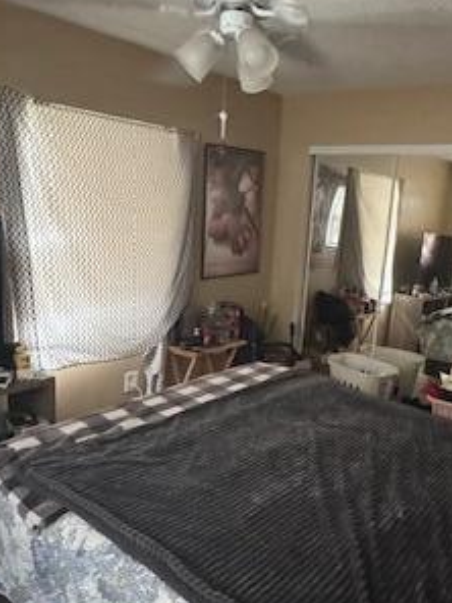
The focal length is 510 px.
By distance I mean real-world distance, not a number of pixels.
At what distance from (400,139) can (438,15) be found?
1.33m

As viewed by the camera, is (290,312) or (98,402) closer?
(98,402)

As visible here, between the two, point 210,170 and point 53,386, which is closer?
point 53,386

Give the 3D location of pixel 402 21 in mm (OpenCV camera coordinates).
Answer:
(761, -1186, 2076)

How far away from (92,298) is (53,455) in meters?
1.36

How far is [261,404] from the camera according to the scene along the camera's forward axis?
2.26m

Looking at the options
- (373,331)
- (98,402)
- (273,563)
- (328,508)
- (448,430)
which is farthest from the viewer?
(373,331)

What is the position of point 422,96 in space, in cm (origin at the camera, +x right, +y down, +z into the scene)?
(129, -132, 314)

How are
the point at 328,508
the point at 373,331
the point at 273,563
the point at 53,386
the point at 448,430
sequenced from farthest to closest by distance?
the point at 373,331 > the point at 53,386 > the point at 448,430 > the point at 328,508 > the point at 273,563

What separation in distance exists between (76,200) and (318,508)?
6.74 ft

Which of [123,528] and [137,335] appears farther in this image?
[137,335]

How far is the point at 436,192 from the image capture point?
3376 millimetres

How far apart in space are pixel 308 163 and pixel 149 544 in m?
3.04

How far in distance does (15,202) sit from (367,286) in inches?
98.8

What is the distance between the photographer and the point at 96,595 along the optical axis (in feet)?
4.49

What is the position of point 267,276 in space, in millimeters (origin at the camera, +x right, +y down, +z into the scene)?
(374, -200, 4102)

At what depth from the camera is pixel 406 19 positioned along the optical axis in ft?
6.72

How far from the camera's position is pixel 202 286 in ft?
12.0

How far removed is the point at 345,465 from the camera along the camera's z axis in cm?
177

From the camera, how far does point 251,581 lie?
1.21 meters

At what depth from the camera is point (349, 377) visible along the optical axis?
3.46 metres

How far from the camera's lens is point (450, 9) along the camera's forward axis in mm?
1884

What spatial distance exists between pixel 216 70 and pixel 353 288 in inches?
73.6
